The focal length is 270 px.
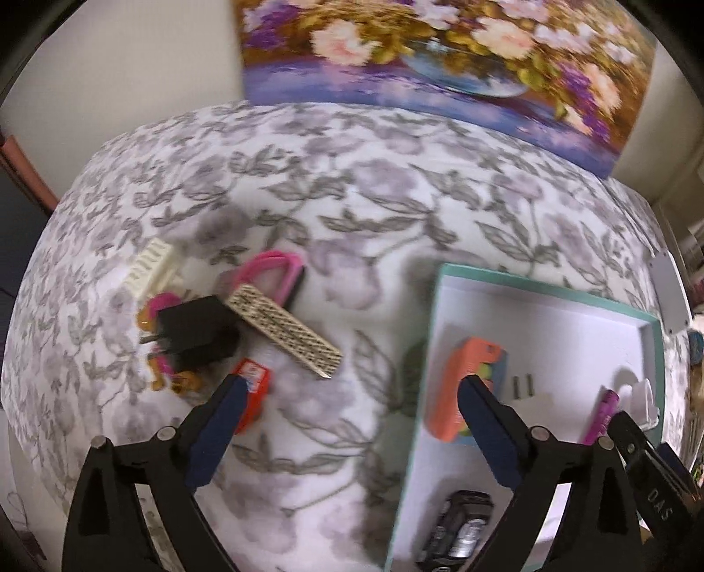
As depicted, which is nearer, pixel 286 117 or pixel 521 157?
pixel 521 157

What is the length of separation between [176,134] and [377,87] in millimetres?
325

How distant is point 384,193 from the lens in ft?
0.757

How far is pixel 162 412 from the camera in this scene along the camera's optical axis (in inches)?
6.56

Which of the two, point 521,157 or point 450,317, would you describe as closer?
point 450,317

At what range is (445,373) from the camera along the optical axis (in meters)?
0.163

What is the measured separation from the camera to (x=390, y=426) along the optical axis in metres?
0.164

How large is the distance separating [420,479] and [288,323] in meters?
0.136

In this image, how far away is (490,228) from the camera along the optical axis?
8.58 inches

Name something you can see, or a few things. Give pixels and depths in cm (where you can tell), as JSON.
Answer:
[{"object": "red glue tube", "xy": [253, 394]}, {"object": "pink band", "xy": [277, 268]}, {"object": "counter", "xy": [335, 210], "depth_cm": 22.7}, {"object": "teal-rimmed tray", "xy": [438, 308]}, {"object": "patterned flat bar", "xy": [284, 324], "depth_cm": 16.4}, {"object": "black toy car", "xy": [458, 533]}]

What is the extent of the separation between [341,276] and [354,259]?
0.018 m

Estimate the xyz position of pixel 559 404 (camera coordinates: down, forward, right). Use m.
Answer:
(0.082, 0.157, 0.167)

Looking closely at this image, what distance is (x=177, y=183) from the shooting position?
0.260 metres

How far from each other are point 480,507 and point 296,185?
0.944ft

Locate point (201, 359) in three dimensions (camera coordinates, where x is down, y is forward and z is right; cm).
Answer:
(3.8, 15.6, -9.8)

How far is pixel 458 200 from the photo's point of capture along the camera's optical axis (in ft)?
0.752

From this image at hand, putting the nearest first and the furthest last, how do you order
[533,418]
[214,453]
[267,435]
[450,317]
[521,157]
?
[214,453]
[533,418]
[267,435]
[450,317]
[521,157]

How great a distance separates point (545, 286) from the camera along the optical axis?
0.166 metres
